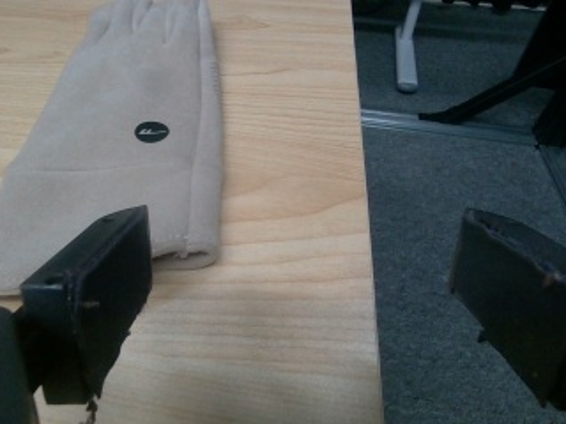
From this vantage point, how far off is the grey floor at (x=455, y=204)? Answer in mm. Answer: 1040 millimetres
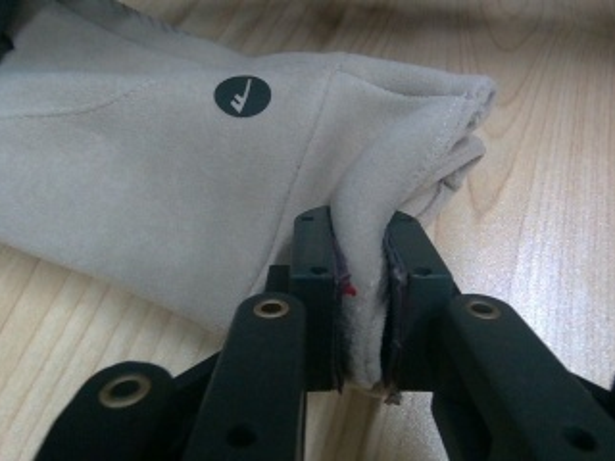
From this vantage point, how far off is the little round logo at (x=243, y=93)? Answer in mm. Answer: 138 millimetres
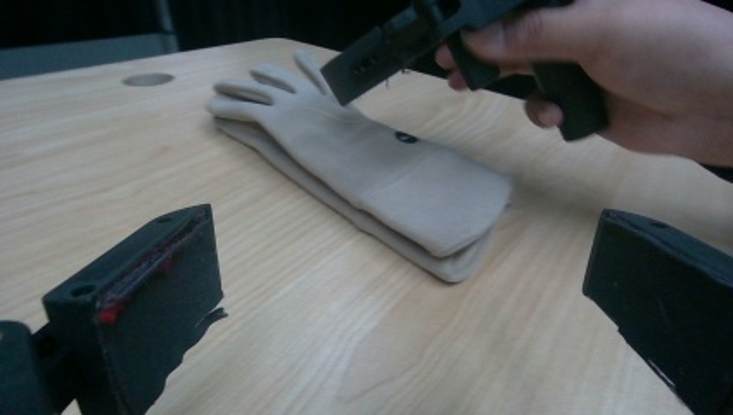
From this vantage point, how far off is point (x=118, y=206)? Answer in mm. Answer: 214 millimetres
